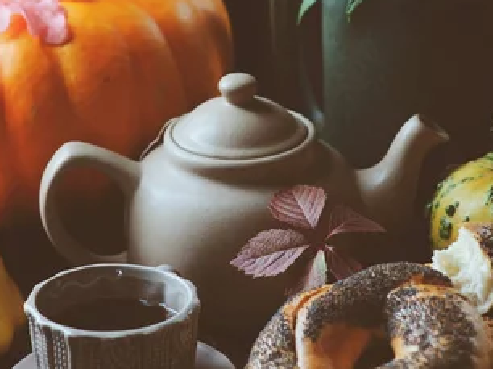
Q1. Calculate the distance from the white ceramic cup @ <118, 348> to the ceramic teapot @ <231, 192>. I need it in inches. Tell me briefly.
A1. The 3D distance between the white ceramic cup @ <118, 348> and the ceramic teapot @ <231, 192> comes to 5.5 in.

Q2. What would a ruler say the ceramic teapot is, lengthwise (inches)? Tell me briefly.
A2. In the real world, the longest dimension of the ceramic teapot is about 9.1 in.

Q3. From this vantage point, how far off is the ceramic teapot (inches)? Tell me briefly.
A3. In camera coordinates, the ceramic teapot has a depth of 44.4 in.

